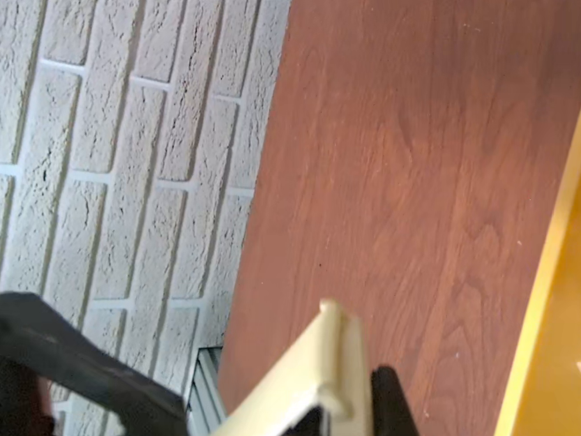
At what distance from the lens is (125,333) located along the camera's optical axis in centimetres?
64.4

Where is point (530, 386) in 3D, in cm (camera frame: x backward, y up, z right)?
(-14.6, -4.8, 7.5)

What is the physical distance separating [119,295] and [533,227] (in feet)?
1.726

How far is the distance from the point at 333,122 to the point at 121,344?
0.400 metres

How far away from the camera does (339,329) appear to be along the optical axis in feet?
0.294

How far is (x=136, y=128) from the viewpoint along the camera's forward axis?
1.904 feet

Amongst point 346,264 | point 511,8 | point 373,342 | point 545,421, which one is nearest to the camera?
point 545,421

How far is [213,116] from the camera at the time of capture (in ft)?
2.008

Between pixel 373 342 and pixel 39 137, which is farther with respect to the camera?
pixel 39 137

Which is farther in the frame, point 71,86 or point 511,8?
point 71,86

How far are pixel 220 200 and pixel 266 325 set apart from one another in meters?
0.196

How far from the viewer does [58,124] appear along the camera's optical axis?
21.64 inches

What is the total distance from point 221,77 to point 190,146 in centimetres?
9.1

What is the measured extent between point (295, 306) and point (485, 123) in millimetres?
258

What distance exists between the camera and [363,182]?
1.186 feet

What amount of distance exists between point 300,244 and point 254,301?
0.116 meters

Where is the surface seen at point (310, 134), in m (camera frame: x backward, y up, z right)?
(-0.454, 0.078, 0.021)

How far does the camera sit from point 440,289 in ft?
0.900

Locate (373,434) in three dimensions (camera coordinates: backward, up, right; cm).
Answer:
(-7.8, -3.1, 1.4)

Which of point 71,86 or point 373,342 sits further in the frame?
point 71,86

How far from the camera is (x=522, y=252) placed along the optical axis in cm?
22.1

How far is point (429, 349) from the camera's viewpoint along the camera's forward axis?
0.280 m

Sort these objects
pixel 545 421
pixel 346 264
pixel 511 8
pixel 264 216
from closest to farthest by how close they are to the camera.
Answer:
pixel 545 421 < pixel 511 8 < pixel 346 264 < pixel 264 216
